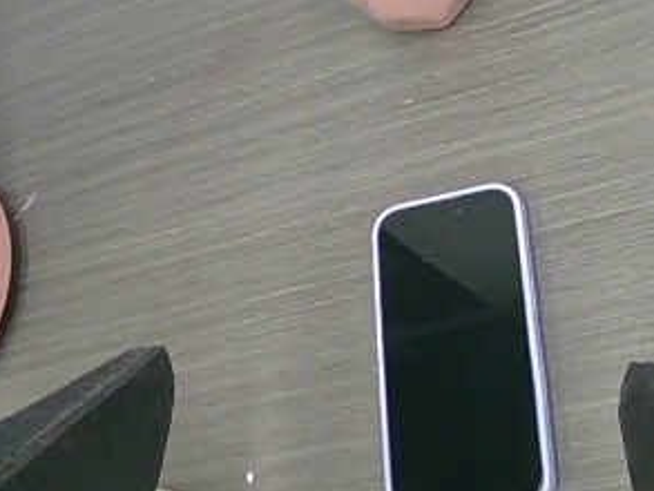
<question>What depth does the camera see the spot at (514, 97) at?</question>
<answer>0.426 meters.</answer>
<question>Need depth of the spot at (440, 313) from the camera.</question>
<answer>0.396 meters or so.</answer>
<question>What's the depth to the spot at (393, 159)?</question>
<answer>Looks like 0.446 meters.</answer>
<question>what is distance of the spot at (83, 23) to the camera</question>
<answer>0.581 meters.</answer>
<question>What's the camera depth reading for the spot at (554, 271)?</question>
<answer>0.390 meters.</answer>
